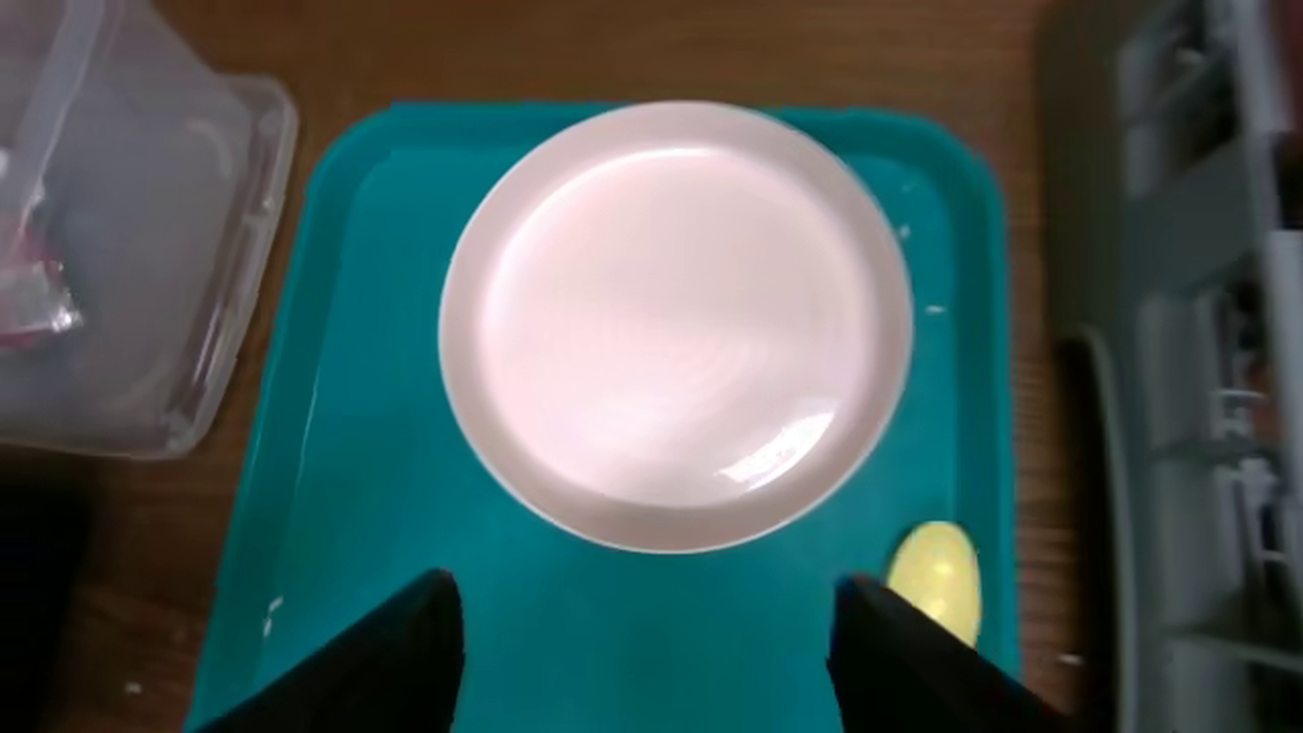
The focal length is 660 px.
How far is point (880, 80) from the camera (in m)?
0.307
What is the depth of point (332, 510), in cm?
27.8
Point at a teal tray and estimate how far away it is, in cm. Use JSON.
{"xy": [367, 469], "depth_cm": 28.1}
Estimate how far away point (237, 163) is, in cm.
32.0
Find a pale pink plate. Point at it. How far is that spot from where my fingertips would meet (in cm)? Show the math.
Where the fingertips would meet: at (644, 606), depth ≈ 9.5 cm
Pale pink plate: at (676, 322), depth ≈ 28.0 cm
Ahead = object depth - fingertip depth = 28.0 - 9.5 = 18.5 cm
Right of the fingertips ≈ 1.3 cm
Down from the fingertips ≈ -5.2 cm
Distance = sqrt(ahead^2 + right^2 + down^2) = sqrt(18.5^2 + 1.3^2 + (-5.2)^2) = 19.3 cm
